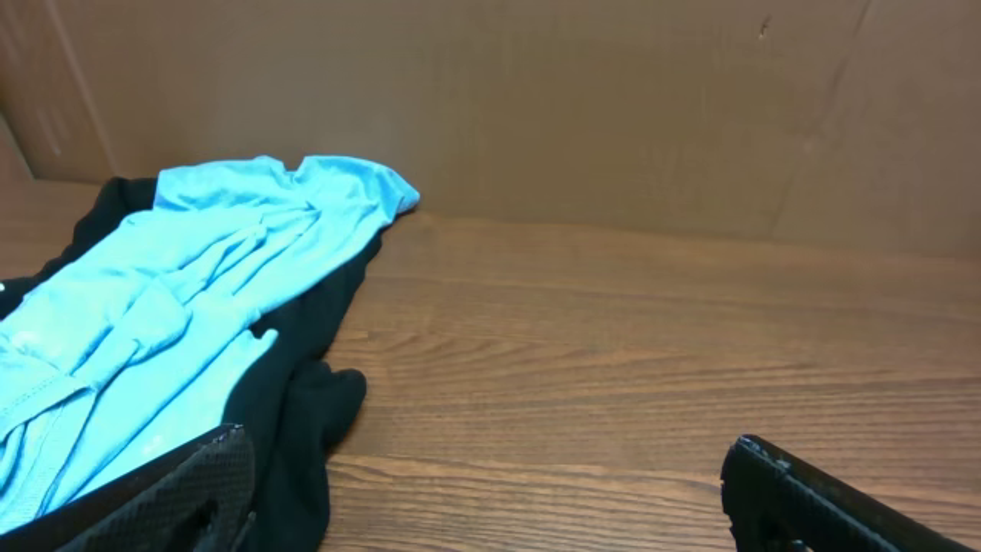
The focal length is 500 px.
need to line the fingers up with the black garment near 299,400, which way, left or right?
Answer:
Left.
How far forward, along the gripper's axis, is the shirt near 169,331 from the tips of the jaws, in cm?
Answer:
18.9 cm.
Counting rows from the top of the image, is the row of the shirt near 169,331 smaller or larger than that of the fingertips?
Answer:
Smaller.
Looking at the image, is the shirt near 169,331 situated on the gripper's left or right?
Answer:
Left.
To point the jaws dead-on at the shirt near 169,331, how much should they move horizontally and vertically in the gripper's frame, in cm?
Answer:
20.0 cm left, 9.3 cm down.
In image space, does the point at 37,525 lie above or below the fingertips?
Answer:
Below.
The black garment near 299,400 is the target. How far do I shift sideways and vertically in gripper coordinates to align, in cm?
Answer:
11.0 cm left, 11.7 cm down.
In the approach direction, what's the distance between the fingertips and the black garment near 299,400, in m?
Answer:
0.153 m.
